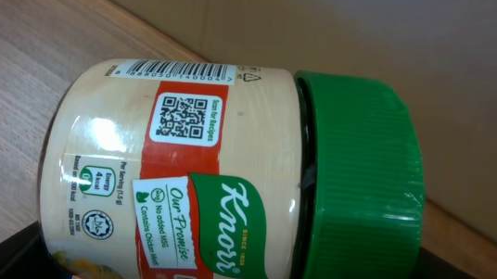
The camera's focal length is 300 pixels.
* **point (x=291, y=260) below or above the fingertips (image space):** Below.
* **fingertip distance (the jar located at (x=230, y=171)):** 40 mm.
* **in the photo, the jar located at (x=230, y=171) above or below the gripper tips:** Above.
